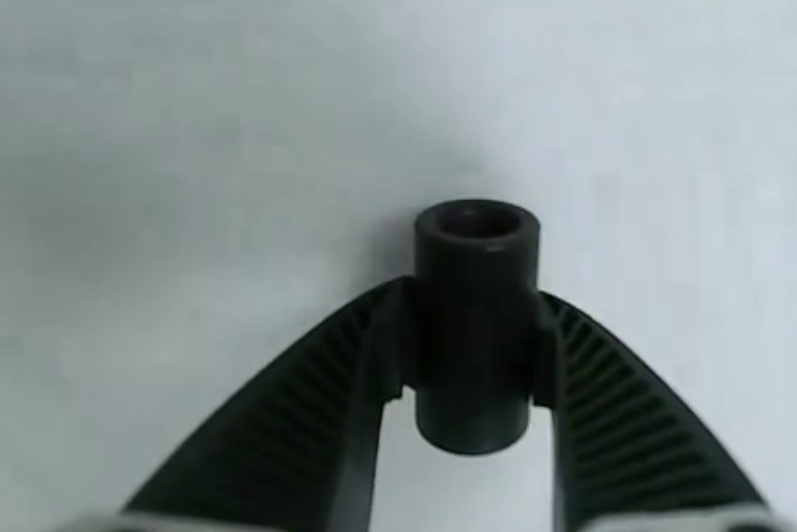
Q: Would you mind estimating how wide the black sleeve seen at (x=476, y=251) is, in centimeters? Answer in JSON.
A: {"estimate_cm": 2.0}
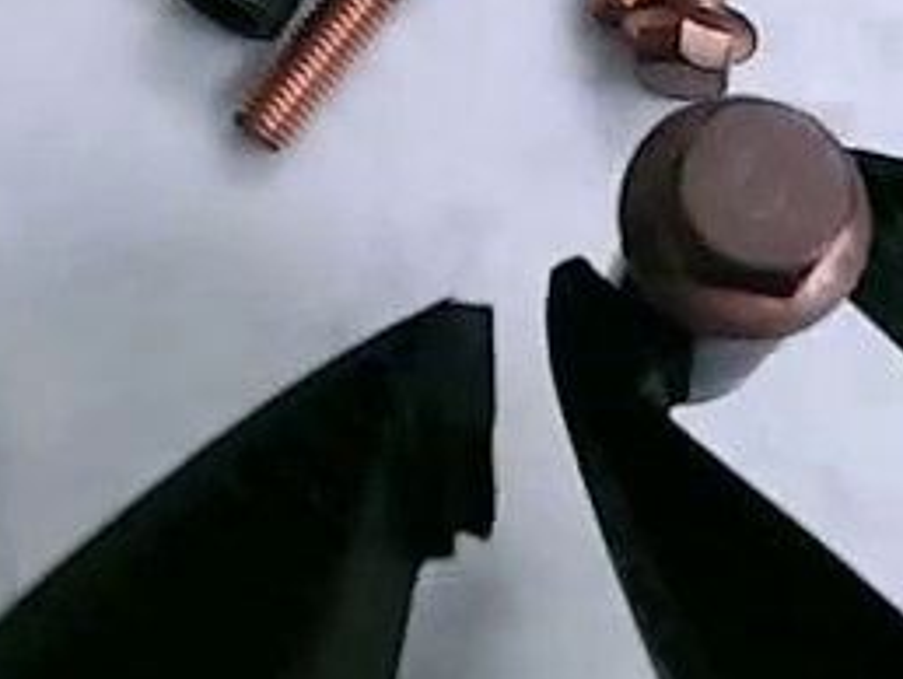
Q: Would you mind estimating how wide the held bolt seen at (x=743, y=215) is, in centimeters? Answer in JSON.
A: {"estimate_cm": 2.0}
